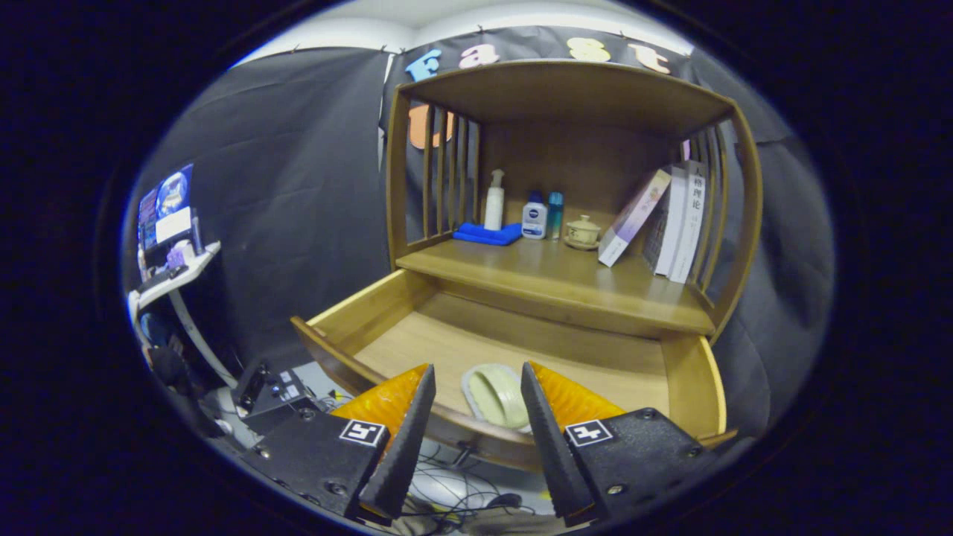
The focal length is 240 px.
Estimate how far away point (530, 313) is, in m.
0.436
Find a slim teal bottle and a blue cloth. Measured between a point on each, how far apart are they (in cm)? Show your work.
Slim teal bottle: pixel (554, 224), depth: about 56.7 cm
Blue cloth: pixel (471, 233), depth: about 54.7 cm
Offset in the image plane: about 20.6 cm
Depth offset = 56.7 - 54.7 = 2.0 cm
Total distance = sqrt(offset in the image plane^2 + depth offset^2) = sqrt(20.6^2 + 2.0^2) = 20.7 cm
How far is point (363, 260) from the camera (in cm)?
114.7
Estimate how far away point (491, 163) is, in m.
0.598
